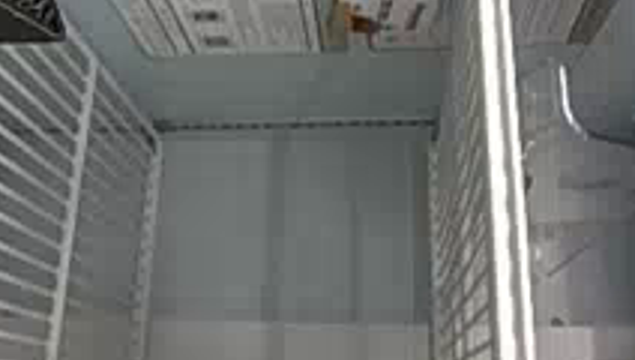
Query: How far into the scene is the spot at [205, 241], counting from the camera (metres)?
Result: 0.643
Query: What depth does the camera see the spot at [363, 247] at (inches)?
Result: 24.8
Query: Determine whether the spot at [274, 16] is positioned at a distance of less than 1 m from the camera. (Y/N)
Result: Y
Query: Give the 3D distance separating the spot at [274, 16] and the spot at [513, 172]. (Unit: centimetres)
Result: 25.4
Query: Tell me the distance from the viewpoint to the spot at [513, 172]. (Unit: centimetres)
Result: 27.5
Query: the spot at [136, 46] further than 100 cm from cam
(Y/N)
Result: N
